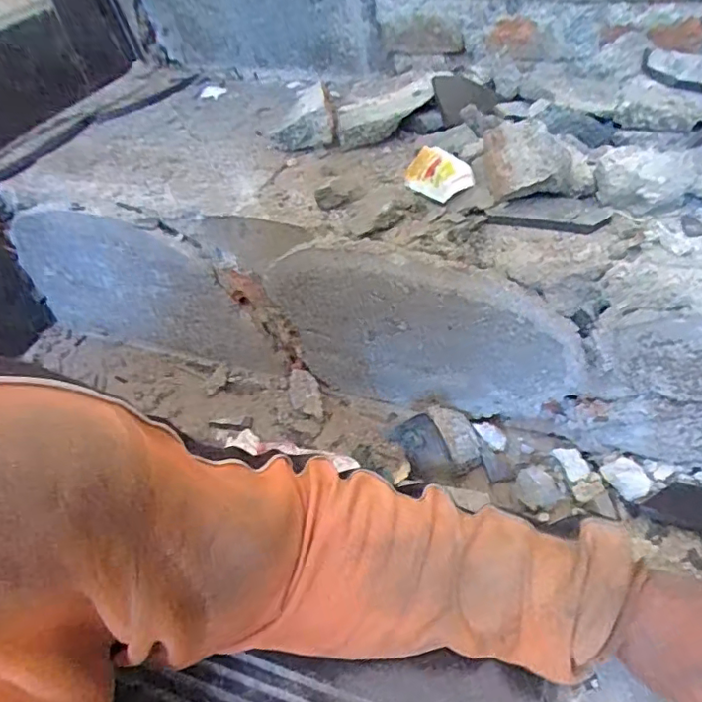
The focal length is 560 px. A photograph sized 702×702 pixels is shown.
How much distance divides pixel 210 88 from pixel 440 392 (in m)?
0.43

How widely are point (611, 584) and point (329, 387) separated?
0.30 meters

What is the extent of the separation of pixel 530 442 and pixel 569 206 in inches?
7.80

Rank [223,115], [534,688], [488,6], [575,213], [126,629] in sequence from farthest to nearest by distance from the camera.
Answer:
1. [223,115]
2. [488,6]
3. [575,213]
4. [534,688]
5. [126,629]

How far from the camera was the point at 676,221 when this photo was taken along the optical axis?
360 mm

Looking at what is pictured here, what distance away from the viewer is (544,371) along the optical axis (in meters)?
0.40

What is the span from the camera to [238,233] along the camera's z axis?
46.1 cm

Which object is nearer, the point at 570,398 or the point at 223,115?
the point at 570,398

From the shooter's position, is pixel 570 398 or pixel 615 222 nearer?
pixel 615 222

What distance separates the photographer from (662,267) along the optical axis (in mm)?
338

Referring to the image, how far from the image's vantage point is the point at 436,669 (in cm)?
35.2

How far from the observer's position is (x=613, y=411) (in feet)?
1.34

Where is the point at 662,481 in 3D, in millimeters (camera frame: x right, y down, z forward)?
(244, 101, 410)

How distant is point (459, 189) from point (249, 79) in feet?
1.18

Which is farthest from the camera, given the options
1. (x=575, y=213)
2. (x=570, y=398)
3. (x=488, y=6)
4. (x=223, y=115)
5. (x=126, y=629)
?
(x=223, y=115)

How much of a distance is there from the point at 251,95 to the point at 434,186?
30.7cm

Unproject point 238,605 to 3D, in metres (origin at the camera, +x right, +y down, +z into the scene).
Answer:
(-0.058, 0.135, 0.299)

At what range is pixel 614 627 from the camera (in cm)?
29.7

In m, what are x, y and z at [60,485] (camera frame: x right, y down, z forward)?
(-0.097, 0.046, 0.196)

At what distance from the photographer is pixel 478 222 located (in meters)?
0.39

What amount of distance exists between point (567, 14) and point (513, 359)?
0.33 m

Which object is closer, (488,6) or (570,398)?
(570,398)

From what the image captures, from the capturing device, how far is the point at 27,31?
582 mm
